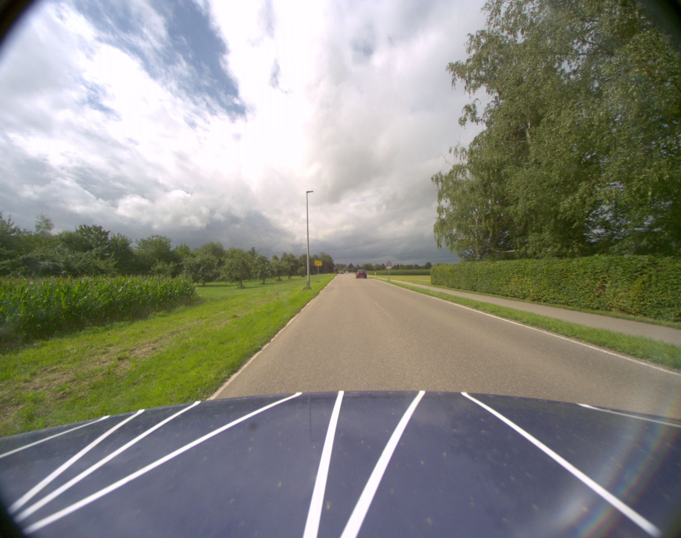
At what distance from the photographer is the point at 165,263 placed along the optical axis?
152 ft

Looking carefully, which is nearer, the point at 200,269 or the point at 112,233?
the point at 200,269

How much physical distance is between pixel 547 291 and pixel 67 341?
62.0 ft

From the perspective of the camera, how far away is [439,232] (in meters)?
23.6

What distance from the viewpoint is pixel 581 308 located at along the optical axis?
10.4 meters

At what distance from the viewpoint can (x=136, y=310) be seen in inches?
421

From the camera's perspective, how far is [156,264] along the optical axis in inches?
1968

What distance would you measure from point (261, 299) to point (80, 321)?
8035 mm

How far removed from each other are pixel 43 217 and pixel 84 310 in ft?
145

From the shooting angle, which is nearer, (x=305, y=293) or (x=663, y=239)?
(x=663, y=239)

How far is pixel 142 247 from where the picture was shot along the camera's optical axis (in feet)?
169

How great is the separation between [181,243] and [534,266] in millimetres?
71180

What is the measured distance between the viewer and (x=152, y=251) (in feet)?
174

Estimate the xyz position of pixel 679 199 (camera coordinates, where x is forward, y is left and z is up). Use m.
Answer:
(7.64, -10.77, 2.30)

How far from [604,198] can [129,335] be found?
1697 cm

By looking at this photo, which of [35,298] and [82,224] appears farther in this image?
[82,224]

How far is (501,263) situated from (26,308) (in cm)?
2216

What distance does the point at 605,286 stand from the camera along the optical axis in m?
9.61

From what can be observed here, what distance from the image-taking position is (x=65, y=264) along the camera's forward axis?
1870 cm

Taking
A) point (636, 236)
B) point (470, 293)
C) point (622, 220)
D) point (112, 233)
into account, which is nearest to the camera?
point (636, 236)

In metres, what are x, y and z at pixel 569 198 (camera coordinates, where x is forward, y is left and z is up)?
(10.36, -9.87, 3.17)

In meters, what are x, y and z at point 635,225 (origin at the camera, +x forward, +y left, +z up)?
(9.37, -11.53, 1.81)

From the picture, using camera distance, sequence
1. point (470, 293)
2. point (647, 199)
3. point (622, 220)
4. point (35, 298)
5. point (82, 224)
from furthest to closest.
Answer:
point (82, 224)
point (470, 293)
point (622, 220)
point (647, 199)
point (35, 298)
